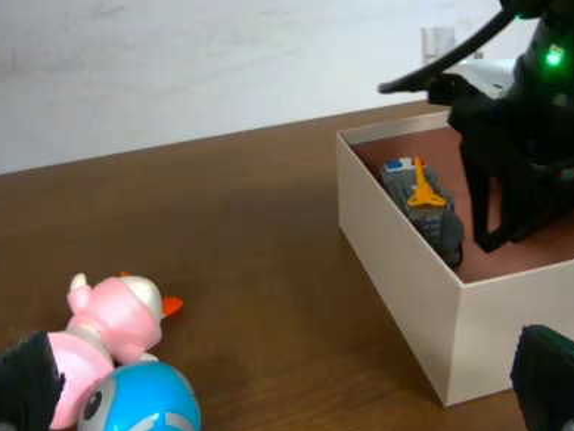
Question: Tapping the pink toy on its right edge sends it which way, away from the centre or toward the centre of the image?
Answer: Away from the centre.

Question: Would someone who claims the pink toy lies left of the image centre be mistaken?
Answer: No.

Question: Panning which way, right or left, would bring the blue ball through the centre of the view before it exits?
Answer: Left.

